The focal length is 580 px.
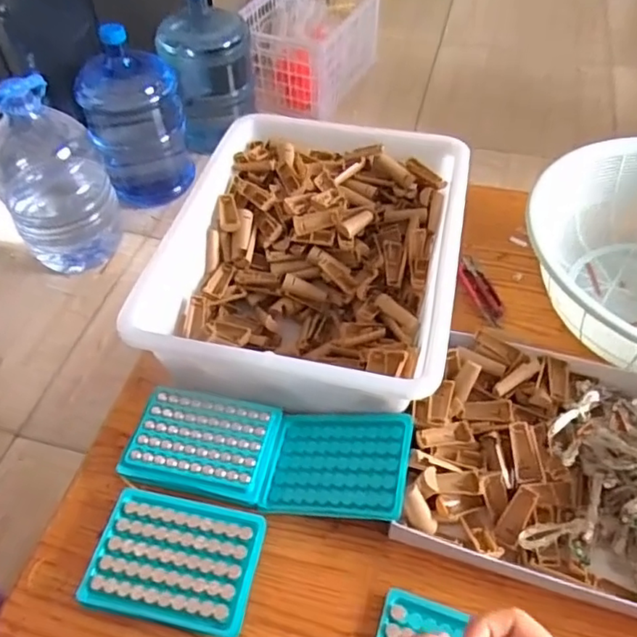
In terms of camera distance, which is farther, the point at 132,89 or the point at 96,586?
the point at 132,89

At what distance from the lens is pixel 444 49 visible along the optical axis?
214.5cm

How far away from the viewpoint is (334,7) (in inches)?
78.71

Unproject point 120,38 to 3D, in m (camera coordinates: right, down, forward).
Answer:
(-0.456, -0.646, 1.337)

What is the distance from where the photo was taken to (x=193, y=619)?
1.475ft

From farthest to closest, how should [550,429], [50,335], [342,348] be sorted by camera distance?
[50,335] → [342,348] → [550,429]

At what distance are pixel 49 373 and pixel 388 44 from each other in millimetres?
1655

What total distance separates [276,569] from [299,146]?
0.489 m

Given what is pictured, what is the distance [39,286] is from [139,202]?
350 mm

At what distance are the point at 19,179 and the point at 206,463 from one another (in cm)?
113.8

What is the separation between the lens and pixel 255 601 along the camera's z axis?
474 mm

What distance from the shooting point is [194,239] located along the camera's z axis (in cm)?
62.6

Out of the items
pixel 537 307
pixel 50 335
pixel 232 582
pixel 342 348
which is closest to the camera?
pixel 232 582

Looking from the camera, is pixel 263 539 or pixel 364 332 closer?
pixel 263 539

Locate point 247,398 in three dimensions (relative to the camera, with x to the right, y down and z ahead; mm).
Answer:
(-69, 77, 560)

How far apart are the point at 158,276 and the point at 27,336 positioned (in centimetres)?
91.8

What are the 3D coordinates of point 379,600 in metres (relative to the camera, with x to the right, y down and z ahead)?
(0.050, 0.228, 0.470)

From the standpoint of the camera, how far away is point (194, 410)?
1.815ft

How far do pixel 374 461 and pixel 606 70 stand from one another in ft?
6.596

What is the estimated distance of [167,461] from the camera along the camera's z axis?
0.522 metres

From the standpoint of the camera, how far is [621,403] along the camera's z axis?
53.5cm

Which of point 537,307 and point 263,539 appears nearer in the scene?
point 263,539

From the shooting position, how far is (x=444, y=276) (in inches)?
21.76
